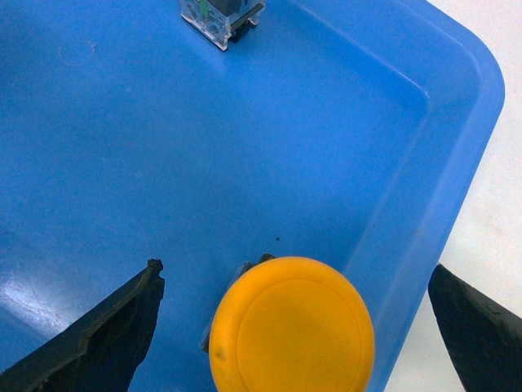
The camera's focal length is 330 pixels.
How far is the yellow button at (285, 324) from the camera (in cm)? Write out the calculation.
Real span ~ 3.7 cm
Endpoints: (211, 324), (372, 324)
Apparent span = 372 - 211 = 161 px
Depth = focal length * real span / apparent span = 330 * 3.7 / 161 = 7.6 cm
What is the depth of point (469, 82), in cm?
16.8
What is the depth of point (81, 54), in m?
0.158
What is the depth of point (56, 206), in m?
0.137
